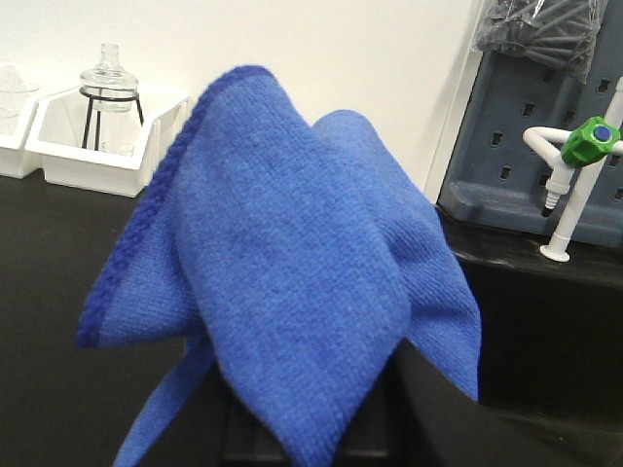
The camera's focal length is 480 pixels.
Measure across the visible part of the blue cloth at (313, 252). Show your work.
Physical size ≈ 9.1 cm
Edge pixels: (100, 347), (429, 202)
Size in pixels = √((429 - 100)² + (347 - 202)²) = 360 px
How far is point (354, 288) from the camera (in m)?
0.088
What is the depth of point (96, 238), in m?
0.574
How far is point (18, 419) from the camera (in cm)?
34.1
